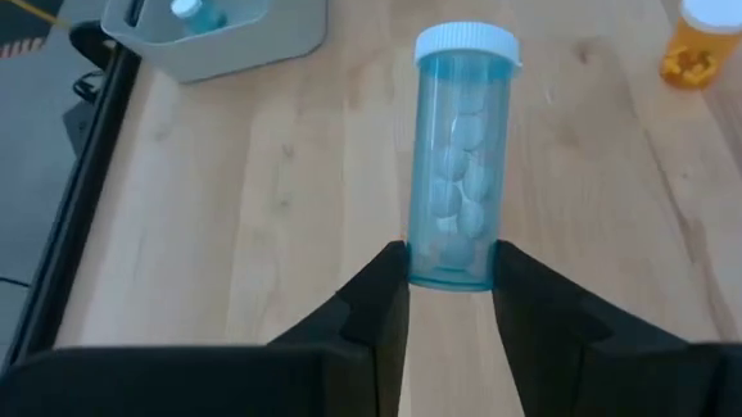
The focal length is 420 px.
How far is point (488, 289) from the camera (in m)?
0.099
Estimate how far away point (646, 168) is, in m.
0.290
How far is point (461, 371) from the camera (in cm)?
26.2
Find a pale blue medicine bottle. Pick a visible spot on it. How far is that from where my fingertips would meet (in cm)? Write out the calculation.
Where the fingertips would meet: at (452, 262), depth: about 11.0 cm
Pale blue medicine bottle: at (458, 161), depth: about 9.7 cm
Ahead = object depth - fingertip depth = 9.7 - 11.0 = -1.3 cm
Right of the fingertips: about 0.0 cm
Down from the fingertips: about -2.6 cm
Total distance = sqrt(ahead^2 + right^2 + down^2) = sqrt((-1.3)^2 + 0.0^2 + (-2.6)^2) = 2.9 cm
